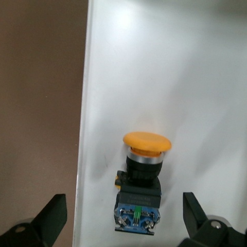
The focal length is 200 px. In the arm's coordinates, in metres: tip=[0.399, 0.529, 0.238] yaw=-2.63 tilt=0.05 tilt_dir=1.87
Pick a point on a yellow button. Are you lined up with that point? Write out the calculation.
Yellow button: at (144, 175)
Going straight down, the gripper lands at: (125, 195)
Error right in the image: about 0.016 m
Error up in the image: about 0.017 m
Image right, in the arm's axes = (cos(yaw), sin(yaw)) = (cos(-2.63), sin(-2.63)) = (-0.872, -0.490)
Image up, in the arm's axes = (-sin(yaw), cos(yaw)) = (0.490, -0.872)
Move = error right * image right + error up * image up = 0.016 * (-0.872, -0.490) + 0.017 * (0.490, -0.872) = (-0.006, -0.023) m
Goal = tip + move = (0.399, 0.529) + (-0.006, -0.023) = (0.393, 0.506) m
Distance to move = sqrt((-0.006)^2 + (-0.023)^2) = 0.024 m
Lined up (within 0.02 m)? 0.024 >= 0.02, so no
